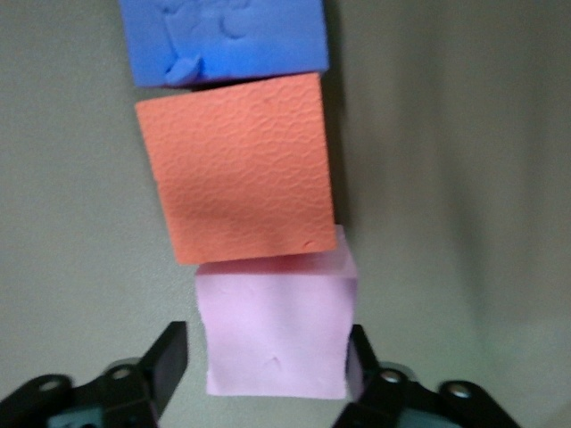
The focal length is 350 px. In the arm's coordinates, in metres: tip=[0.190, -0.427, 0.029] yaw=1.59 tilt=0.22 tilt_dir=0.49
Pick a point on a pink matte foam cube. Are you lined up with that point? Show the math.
Pink matte foam cube: pixel (274, 332)
Spot straight below the gripper: (266, 348)
Error right in the picture: about 0.003 m
Error up in the picture: about 0.025 m
Picture right, in the arm's axes = (cos(yaw), sin(yaw)) = (cos(1.59), sin(1.59)) = (-0.019, 1.000)
Picture up, in the arm's axes = (-sin(yaw), cos(yaw)) = (-1.000, -0.019)
Move = error right * picture right + error up * picture up = 0.003 * (-0.019, 1.000) + 0.025 * (-1.000, -0.019) = (-0.025, 0.003) m
Target = tip + move = (0.190, -0.427) + (-0.025, 0.003) = (0.165, -0.424) m
Distance to move = sqrt((-0.025)^2 + 0.003^2) = 0.025 m
Lined up (within 0.02 m)? 0.025 >= 0.02, so no
